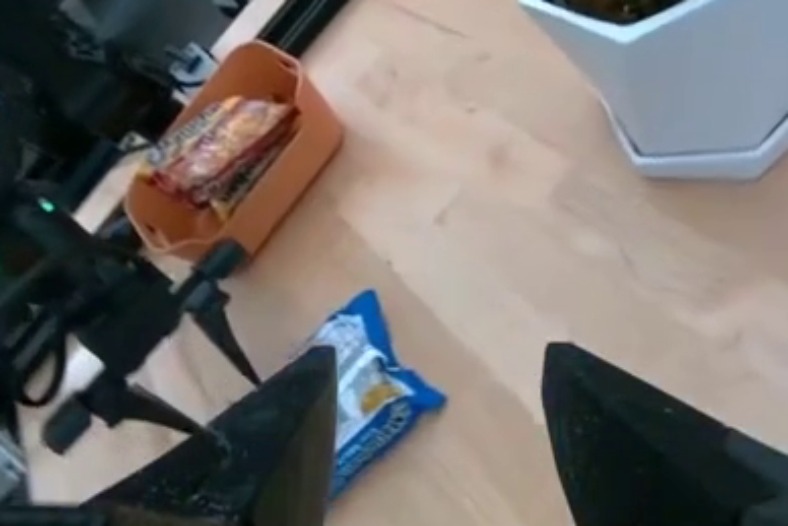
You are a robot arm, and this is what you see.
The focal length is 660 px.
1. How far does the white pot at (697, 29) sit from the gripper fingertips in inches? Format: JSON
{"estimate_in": 9.6}
